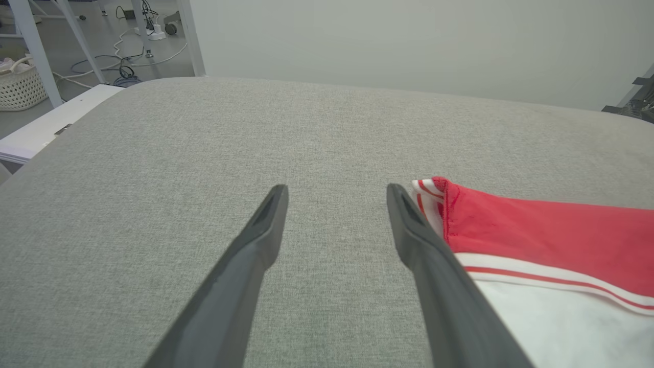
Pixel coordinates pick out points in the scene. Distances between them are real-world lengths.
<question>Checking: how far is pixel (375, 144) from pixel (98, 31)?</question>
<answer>around 2.220 metres</answer>
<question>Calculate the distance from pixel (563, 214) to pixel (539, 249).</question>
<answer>around 0.060 metres</answer>
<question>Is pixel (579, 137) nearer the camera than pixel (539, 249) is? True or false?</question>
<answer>false</answer>
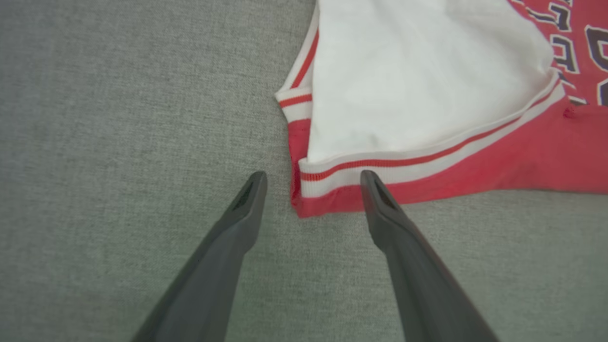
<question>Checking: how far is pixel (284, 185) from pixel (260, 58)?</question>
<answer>around 0.067 metres</answer>
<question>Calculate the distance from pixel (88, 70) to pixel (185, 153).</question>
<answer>around 0.063 metres</answer>
